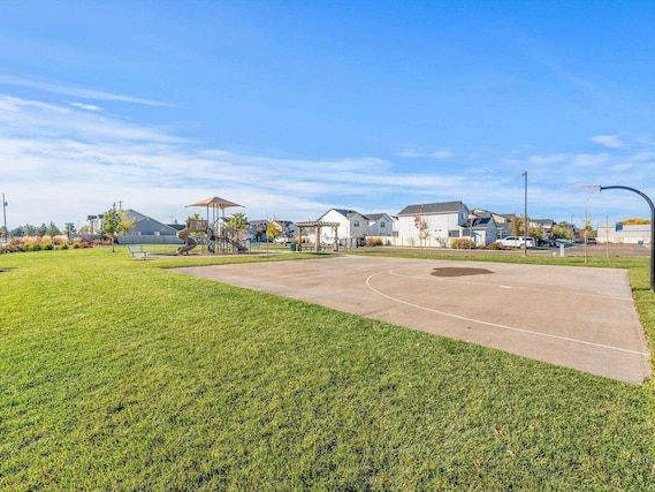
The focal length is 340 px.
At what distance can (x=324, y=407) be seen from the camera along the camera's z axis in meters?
3.74

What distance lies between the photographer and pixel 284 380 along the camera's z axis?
14.3 ft

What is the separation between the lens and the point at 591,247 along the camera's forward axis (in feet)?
163

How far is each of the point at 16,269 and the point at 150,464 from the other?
17733mm

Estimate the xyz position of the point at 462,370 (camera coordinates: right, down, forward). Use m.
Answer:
(1.77, 1.63, 4.45)

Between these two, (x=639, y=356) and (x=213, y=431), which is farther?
(x=639, y=356)

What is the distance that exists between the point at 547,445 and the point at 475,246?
48.4 meters

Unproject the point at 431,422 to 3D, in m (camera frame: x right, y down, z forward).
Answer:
(1.04, 1.77, 3.42)

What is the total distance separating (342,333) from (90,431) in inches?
145

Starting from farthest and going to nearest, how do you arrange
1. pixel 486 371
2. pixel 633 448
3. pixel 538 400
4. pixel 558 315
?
pixel 558 315
pixel 486 371
pixel 538 400
pixel 633 448

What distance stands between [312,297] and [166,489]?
22.0 feet

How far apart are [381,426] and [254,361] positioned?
221 centimetres

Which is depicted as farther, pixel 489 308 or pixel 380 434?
pixel 489 308

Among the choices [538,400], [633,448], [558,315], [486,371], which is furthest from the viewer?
[558,315]

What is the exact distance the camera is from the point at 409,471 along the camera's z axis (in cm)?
280

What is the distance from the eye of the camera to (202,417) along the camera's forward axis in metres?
3.61

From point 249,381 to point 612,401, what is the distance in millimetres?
4126

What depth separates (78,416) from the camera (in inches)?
145

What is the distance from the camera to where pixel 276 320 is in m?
6.80

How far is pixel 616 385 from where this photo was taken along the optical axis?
3.99 metres

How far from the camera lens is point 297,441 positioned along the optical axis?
3.20 metres

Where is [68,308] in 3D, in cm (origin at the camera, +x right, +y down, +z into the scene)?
(-565, 136, 762)
